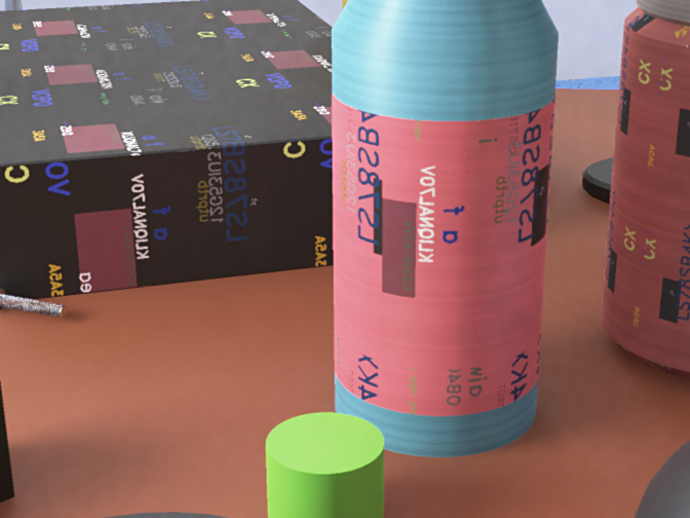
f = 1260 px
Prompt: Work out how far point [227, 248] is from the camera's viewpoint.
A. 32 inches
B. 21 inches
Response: B.

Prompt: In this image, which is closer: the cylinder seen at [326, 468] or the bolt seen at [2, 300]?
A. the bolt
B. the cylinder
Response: B.

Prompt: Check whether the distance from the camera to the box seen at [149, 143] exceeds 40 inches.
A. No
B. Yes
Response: A.

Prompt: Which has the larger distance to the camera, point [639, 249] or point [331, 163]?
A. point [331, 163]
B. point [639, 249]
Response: A.

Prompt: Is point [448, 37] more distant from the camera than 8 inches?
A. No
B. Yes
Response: B.

